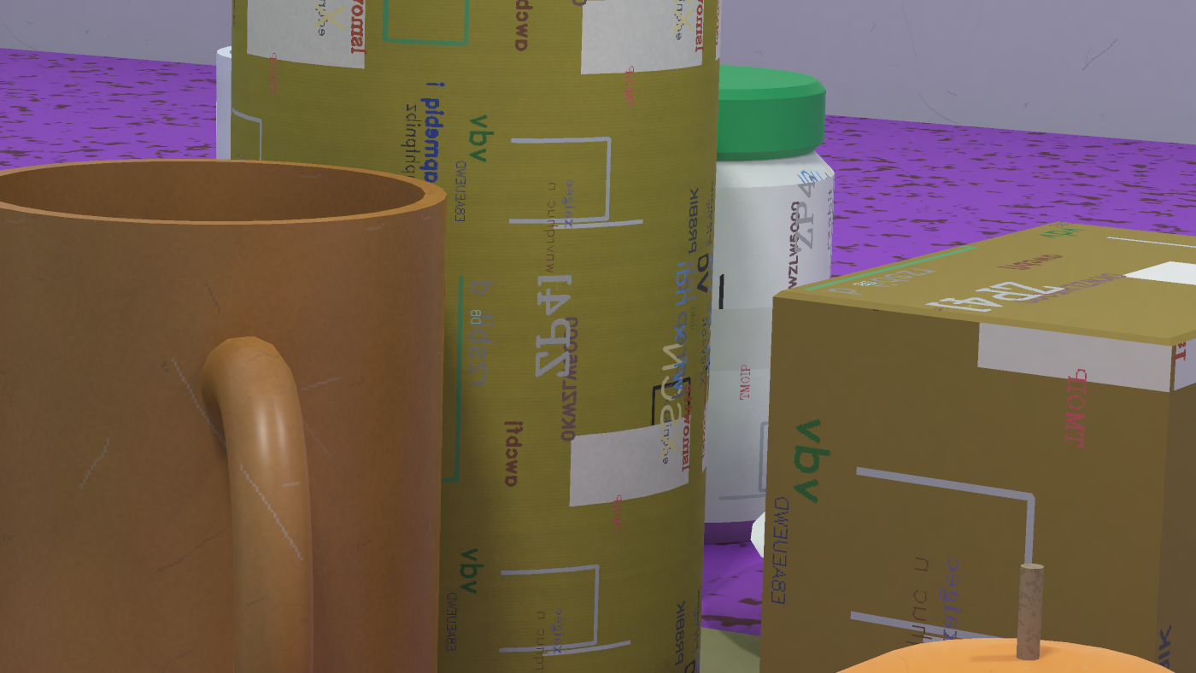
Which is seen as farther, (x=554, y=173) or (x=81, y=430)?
(x=554, y=173)

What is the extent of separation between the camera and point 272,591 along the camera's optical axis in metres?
0.438

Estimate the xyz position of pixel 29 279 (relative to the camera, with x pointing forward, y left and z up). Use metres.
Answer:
(0.472, 0.075, 0.007)

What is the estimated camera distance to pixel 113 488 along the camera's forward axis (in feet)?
1.547

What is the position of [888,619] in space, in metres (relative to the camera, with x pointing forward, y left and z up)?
(0.482, -0.039, -0.038)

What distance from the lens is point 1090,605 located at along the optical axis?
46.5cm

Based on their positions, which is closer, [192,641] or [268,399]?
[268,399]

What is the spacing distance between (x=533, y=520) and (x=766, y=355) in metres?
0.225

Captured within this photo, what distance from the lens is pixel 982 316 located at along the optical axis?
46.9 cm

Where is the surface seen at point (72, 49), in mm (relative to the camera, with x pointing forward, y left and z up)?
(1763, 259, 141)

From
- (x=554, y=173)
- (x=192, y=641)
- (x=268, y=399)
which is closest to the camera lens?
(x=268, y=399)

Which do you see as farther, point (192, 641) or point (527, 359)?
point (527, 359)

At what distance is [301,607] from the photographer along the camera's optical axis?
440 mm

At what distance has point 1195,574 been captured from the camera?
18.52 inches

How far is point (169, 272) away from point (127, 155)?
0.928m

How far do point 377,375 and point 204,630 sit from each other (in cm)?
4.1

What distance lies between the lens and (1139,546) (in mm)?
461

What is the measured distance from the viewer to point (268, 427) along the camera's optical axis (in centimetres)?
44.3

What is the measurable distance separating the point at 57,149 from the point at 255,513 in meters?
0.972

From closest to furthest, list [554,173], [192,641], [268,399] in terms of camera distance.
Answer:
[268,399] → [192,641] → [554,173]

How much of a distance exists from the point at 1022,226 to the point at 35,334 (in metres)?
0.814

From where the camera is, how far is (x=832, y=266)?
115.3 cm

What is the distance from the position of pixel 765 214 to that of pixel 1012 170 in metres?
0.674
